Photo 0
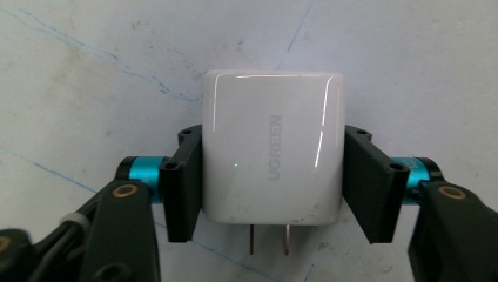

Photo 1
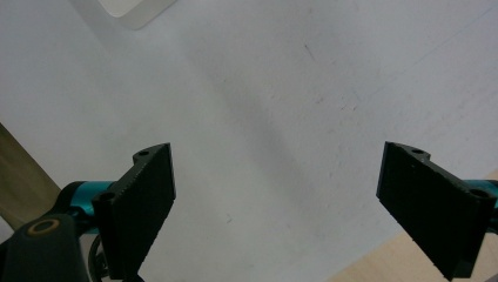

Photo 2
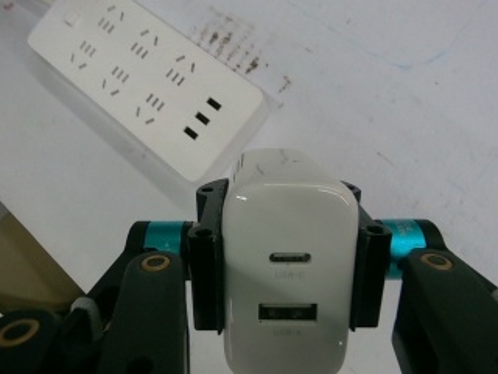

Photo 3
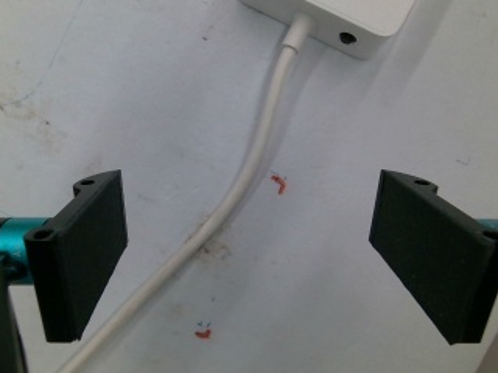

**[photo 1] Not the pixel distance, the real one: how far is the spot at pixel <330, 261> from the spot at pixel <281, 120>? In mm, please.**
Somewhere around 137 millimeters.

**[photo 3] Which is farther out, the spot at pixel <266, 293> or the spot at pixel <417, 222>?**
The farther one is the spot at pixel <266, 293>.

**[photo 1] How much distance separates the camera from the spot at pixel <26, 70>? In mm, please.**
Estimated at 201 millimeters.

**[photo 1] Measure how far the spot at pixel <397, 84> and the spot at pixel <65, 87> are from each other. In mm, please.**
Straight line: 270 millimeters.

